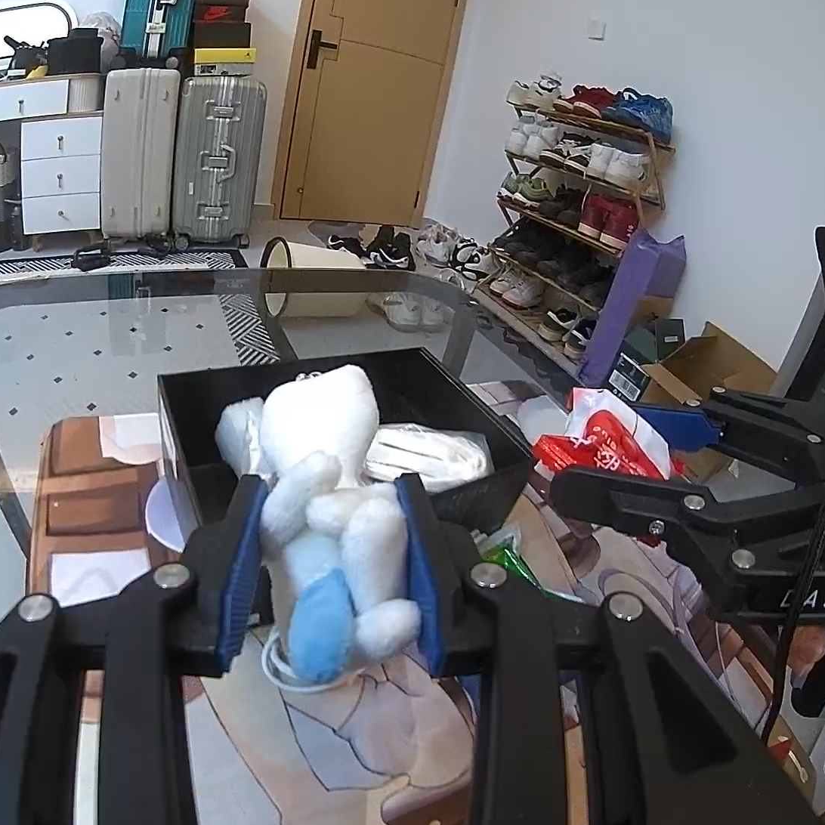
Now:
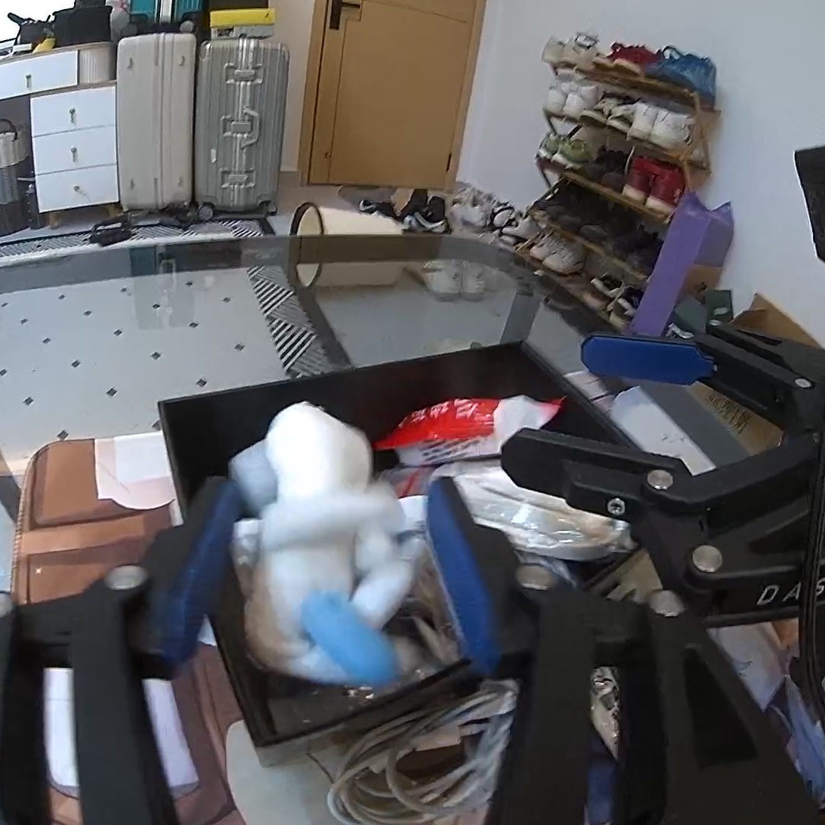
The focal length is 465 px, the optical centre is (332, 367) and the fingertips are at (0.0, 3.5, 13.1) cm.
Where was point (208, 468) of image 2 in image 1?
[204, 443]
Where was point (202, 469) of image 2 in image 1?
[199, 444]
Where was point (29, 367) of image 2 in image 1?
[13, 380]
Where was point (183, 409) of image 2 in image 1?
[181, 385]
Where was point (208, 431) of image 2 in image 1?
[202, 408]
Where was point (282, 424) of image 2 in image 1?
[277, 394]
